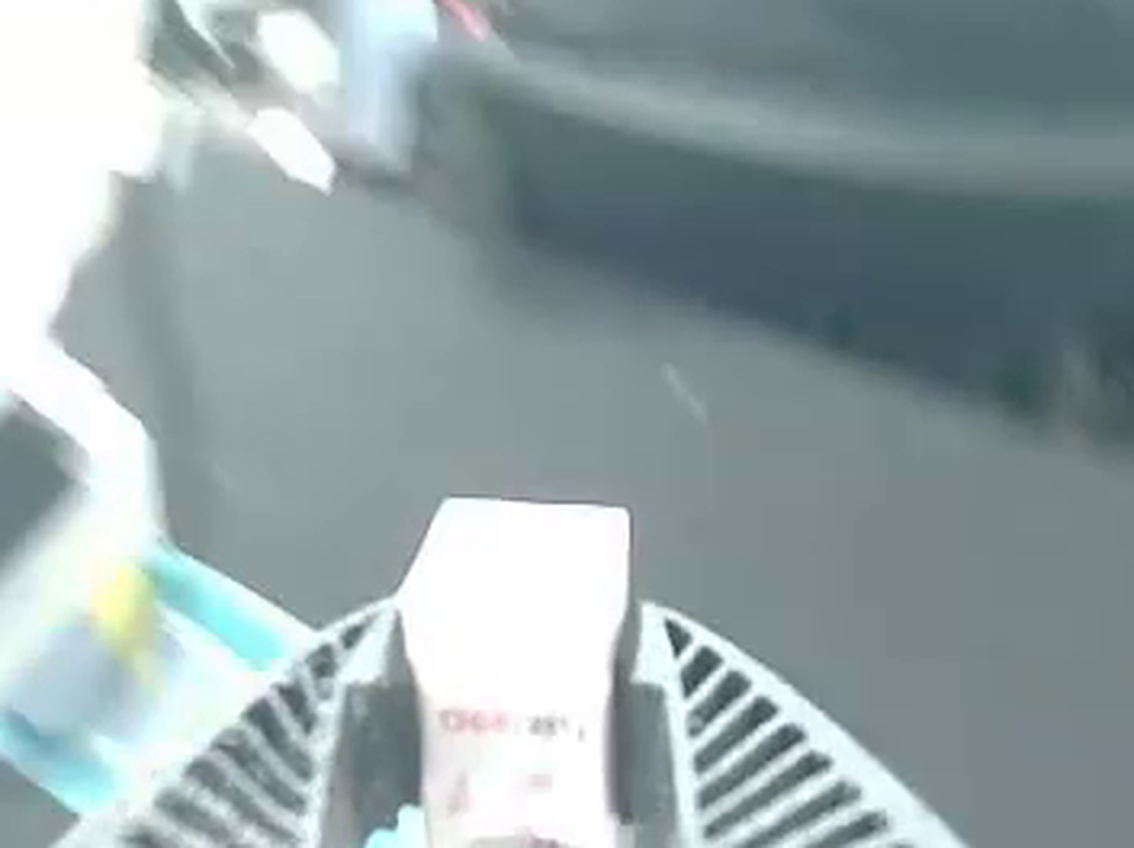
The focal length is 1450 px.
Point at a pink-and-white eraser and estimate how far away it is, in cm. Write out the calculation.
Position in the image: (515, 820)
Opposite edges: (426, 821), (619, 823)
Size in pixels = √((619 - 426)² + (823 - 821)²) = 193 px
Physical size ≈ 1.7 cm
Depth = focal length × physical size / size in pixels = 1450 × 1.7 / 193 = 12.8 cm
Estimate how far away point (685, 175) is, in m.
0.593
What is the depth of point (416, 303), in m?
0.583
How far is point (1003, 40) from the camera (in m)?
0.581
